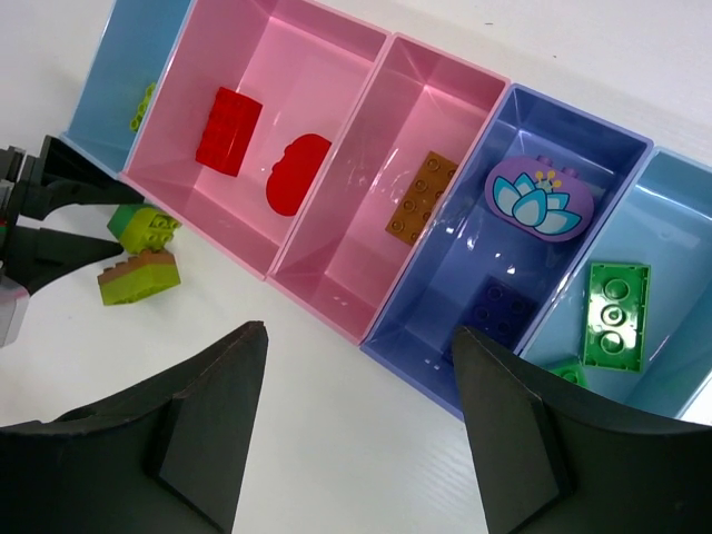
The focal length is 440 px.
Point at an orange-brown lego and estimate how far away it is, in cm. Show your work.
Location: (422, 197)
Opposite edges: (398, 239), (444, 158)
Apparent size = √((444 - 398)² + (239 - 158)²) = 93 px
Actual size ≈ 6.3 cm
Distance = focal length × actual size / apparent size = 440 × 6.3 / 93 = 29.8 cm
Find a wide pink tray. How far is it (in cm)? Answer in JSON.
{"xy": [168, 167], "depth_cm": 34.9}
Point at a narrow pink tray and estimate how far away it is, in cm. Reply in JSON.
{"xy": [335, 268], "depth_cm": 33.5}
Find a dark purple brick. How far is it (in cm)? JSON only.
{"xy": [501, 306], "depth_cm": 28.5}
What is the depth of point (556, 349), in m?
0.279
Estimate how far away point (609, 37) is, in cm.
27.1
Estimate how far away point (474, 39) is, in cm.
30.0
